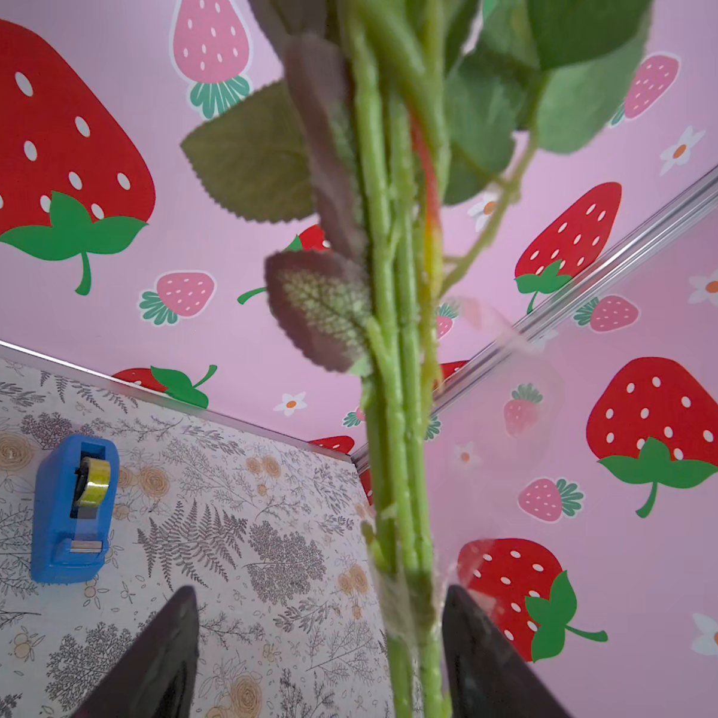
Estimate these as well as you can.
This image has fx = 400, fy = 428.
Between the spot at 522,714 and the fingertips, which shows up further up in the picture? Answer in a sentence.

In the picture, the fingertips appear further up.

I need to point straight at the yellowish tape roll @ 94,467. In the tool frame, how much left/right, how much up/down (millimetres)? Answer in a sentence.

Aligning the claw with the yellowish tape roll @ 94,467 in the gripper's own frame takes 211 mm to the left and 150 mm down.

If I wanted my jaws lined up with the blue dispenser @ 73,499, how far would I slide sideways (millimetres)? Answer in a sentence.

Centering the tool tip on the blue dispenser @ 73,499 calls for a sideways translation of 223 mm to the left.

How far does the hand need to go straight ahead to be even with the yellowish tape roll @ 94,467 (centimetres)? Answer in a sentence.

Depth-wise, along the approach, the yellowish tape roll @ 94,467 lies in front of the fingers by 22.8 cm.

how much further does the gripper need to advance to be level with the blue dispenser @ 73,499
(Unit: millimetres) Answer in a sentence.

Looking down the gripper's axis, the fingertips are behind the blue dispenser @ 73,499 by 209 mm.

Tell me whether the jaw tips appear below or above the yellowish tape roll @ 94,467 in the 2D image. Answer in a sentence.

In the 2D image, the jaw tips are below the yellowish tape roll @ 94,467.

